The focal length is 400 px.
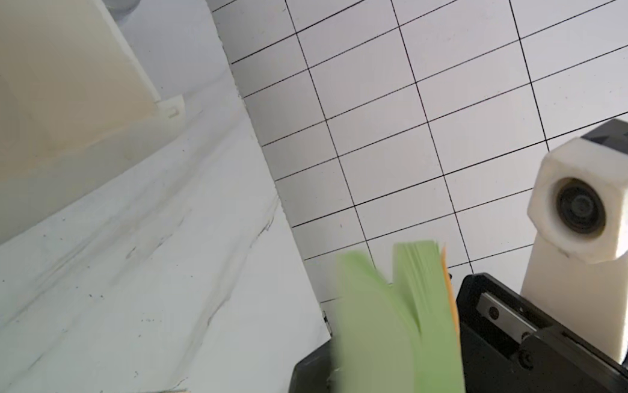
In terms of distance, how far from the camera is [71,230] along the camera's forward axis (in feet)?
1.391

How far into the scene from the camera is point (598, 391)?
115mm

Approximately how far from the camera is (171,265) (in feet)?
1.621

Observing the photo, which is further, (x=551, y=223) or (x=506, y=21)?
(x=506, y=21)

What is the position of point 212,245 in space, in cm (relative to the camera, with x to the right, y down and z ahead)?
(-11.6, 5.9, 55.1)

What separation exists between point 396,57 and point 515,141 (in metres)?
0.221

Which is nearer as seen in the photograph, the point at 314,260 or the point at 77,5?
the point at 77,5

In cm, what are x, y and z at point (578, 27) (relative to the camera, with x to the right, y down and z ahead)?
(37.1, -22.9, 51.4)

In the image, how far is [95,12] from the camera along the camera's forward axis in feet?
0.702

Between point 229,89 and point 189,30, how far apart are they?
8.4 cm

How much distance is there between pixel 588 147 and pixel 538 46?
1.703 ft

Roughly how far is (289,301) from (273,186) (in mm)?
176

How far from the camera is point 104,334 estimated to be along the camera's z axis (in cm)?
41.5

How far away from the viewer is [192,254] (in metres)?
0.521

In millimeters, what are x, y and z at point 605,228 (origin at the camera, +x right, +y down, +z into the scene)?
(87, 9, 104)

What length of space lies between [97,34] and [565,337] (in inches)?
9.20

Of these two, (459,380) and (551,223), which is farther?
(551,223)

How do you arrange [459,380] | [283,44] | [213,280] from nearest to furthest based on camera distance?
[459,380]
[213,280]
[283,44]

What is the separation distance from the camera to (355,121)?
0.681 meters

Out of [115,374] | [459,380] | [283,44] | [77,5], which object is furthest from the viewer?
[283,44]

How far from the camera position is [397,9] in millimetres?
624

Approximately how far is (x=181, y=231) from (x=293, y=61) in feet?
1.088

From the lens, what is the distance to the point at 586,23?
0.509m
